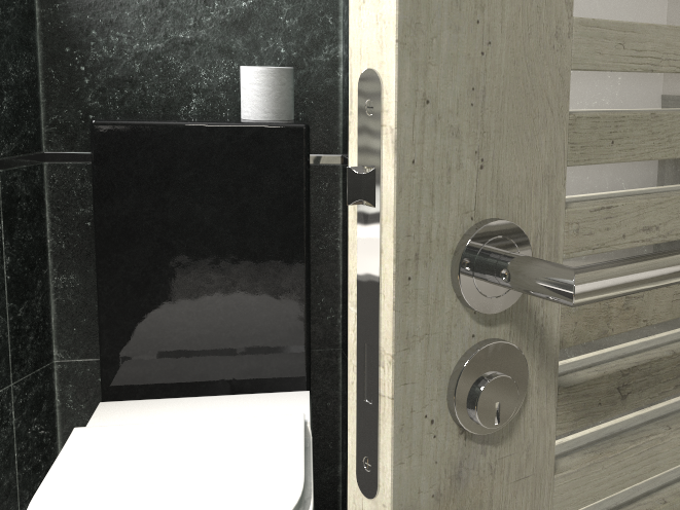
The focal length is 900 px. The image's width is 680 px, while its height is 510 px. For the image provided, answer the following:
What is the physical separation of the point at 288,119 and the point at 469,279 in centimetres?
181

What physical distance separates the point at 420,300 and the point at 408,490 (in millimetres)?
122

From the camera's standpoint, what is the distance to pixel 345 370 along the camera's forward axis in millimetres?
2585

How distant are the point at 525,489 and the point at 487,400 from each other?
96 mm

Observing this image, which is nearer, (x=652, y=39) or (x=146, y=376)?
(x=652, y=39)

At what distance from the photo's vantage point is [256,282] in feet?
7.64

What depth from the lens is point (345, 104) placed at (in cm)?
243

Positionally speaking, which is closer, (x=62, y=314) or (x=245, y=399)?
(x=245, y=399)

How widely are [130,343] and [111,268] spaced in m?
0.19

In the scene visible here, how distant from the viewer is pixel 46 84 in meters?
2.45

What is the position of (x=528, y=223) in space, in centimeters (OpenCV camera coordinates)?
(12, -2, 59)

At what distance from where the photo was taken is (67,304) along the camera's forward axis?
257 centimetres

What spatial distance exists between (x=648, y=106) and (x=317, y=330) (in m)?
2.00

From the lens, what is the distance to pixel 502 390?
59 cm

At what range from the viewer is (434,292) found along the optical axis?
1.83 feet

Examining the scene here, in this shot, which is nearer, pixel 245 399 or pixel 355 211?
pixel 355 211

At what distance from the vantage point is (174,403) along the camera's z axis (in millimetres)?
2295

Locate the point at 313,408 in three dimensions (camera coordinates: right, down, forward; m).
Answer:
(-0.07, 0.44, 2.66)

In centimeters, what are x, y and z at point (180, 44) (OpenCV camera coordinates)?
(-40, -54, 243)

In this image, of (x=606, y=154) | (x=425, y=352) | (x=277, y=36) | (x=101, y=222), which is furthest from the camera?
(x=277, y=36)

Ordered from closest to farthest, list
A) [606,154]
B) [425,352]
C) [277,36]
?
[425,352] → [606,154] → [277,36]

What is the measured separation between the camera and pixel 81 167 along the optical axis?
2496 mm

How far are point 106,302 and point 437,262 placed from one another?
1.87 metres
